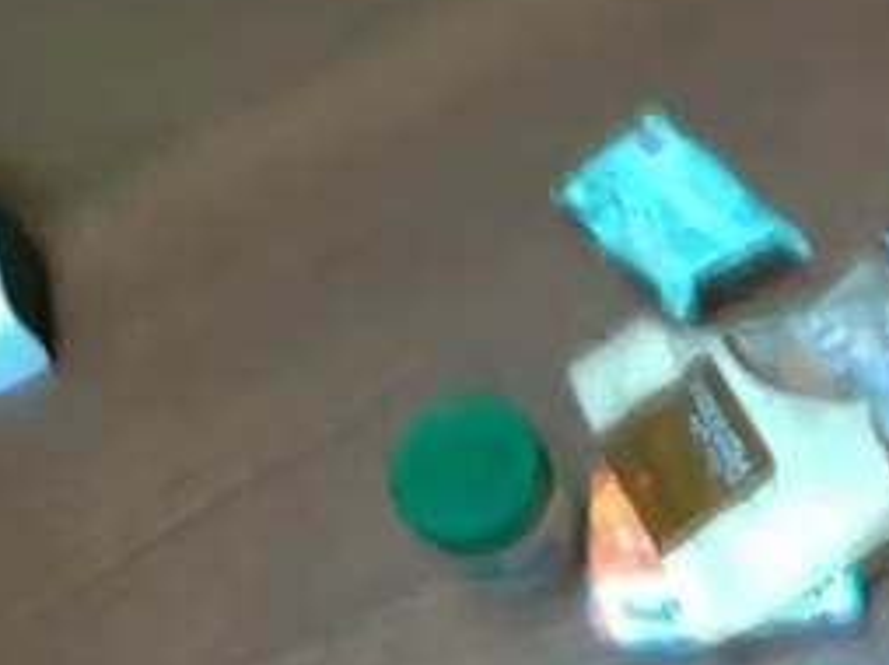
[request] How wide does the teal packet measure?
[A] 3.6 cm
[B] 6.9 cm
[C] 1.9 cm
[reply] [B]
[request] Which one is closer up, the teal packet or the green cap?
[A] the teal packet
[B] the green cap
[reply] [B]
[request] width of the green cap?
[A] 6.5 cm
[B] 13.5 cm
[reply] [A]
